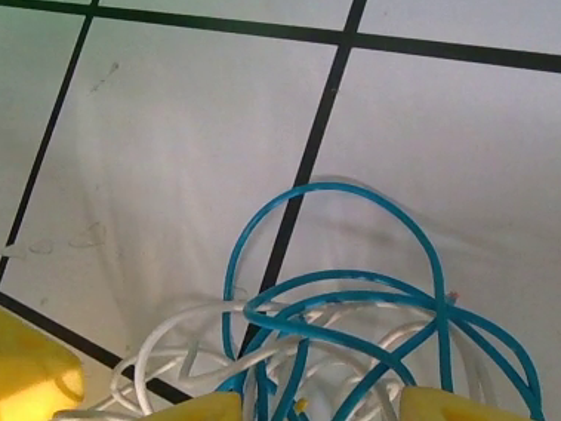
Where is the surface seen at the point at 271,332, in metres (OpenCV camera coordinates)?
(-0.002, 0.029, 0.141)

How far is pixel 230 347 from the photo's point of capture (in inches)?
5.77

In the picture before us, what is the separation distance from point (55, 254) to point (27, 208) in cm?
2.2

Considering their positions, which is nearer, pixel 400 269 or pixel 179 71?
pixel 400 269

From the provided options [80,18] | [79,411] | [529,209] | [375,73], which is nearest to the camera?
[529,209]

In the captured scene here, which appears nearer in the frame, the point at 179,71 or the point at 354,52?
the point at 354,52

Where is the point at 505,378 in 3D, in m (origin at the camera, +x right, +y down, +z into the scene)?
(0.045, 0.033, 0.114)

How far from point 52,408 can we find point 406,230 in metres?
0.10

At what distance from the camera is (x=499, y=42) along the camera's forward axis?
12.7 centimetres

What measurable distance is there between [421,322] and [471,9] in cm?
7.2

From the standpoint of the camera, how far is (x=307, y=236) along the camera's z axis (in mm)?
142

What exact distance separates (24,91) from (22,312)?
0.08 meters

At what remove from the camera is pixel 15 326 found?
14.5 centimetres

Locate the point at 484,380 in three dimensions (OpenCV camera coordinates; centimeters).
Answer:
(4.1, 3.4, 11.6)

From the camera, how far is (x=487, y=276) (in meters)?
0.12

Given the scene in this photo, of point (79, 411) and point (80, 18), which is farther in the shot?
point (80, 18)

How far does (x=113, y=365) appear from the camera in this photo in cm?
16.5

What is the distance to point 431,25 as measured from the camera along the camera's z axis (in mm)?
136

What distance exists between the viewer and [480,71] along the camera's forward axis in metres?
0.13

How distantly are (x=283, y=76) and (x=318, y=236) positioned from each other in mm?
45

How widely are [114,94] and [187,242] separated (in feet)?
0.19

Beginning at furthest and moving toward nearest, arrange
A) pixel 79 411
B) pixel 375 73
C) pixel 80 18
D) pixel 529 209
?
pixel 80 18
pixel 79 411
pixel 375 73
pixel 529 209

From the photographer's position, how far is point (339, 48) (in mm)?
148
